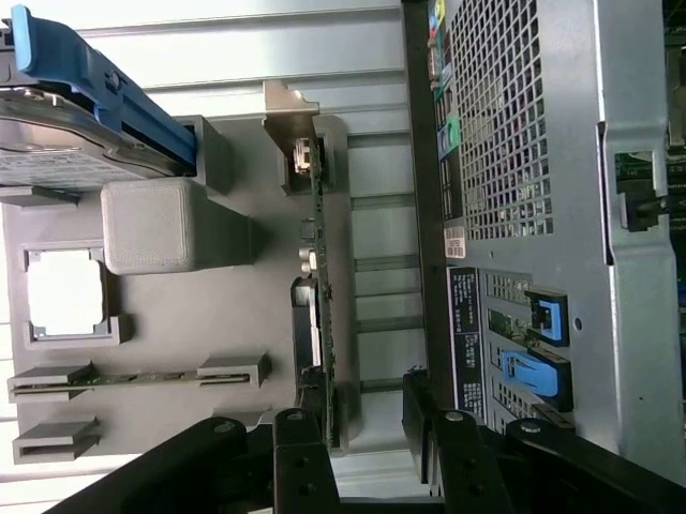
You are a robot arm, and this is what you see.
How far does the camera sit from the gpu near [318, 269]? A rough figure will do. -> 8 in
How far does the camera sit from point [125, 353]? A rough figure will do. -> 10 in
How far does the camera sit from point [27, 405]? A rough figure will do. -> 11 in
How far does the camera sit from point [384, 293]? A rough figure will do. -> 11 in
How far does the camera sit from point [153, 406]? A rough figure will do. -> 11 in
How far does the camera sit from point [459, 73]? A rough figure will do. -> 8 in
